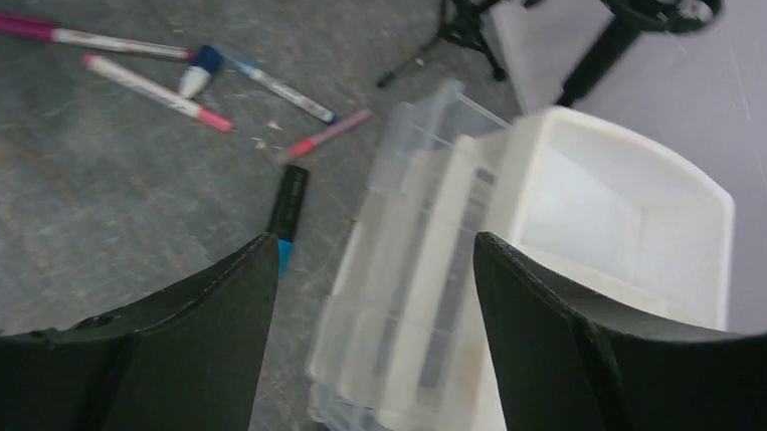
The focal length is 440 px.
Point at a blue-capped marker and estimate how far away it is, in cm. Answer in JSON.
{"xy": [206, 61], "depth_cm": 38.5}
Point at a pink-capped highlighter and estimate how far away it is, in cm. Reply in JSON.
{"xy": [5, 23], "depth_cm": 32.4}
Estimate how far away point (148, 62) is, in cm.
37.6
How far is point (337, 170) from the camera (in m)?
0.46
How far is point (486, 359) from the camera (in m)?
0.24
